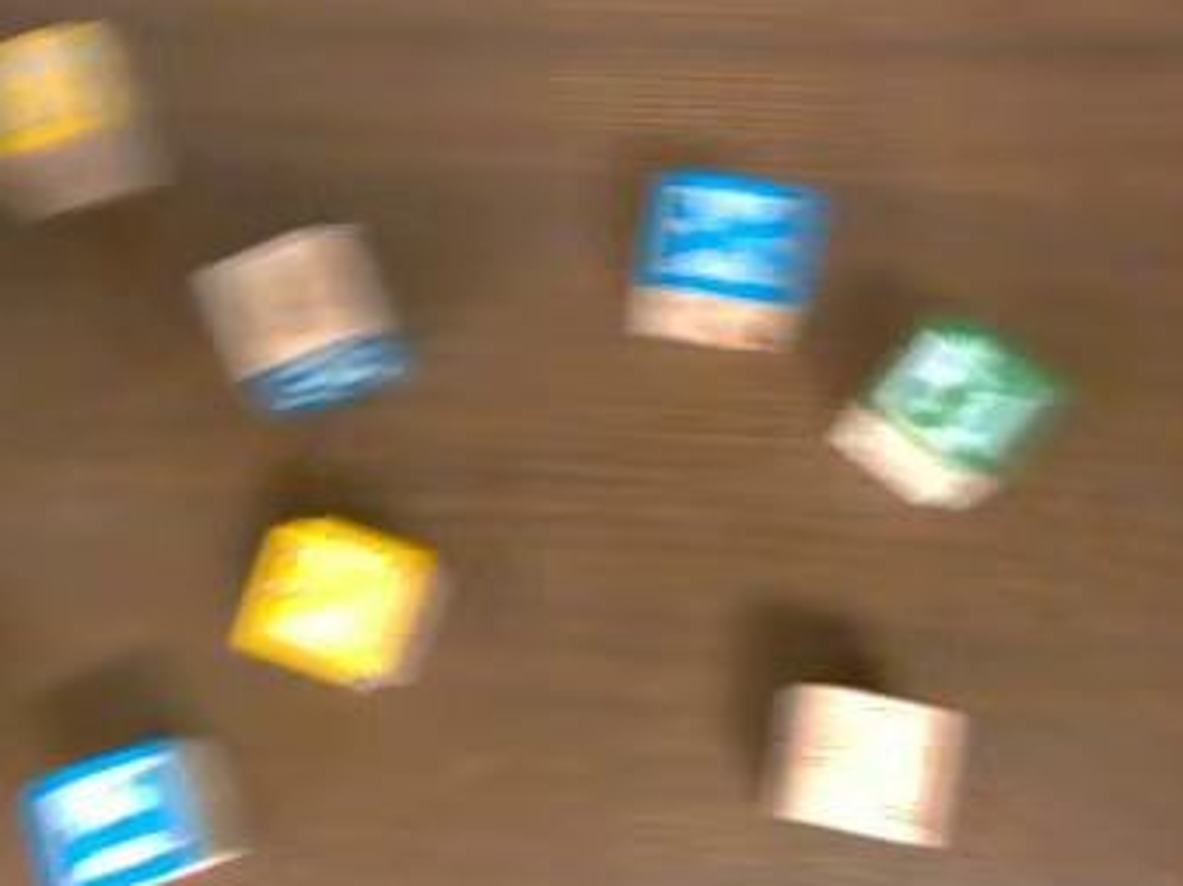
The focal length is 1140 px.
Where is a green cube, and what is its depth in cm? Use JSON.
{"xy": [950, 414], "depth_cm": 26.4}
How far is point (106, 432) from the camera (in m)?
0.30
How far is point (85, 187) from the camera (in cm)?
31.0
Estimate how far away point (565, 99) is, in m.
0.32
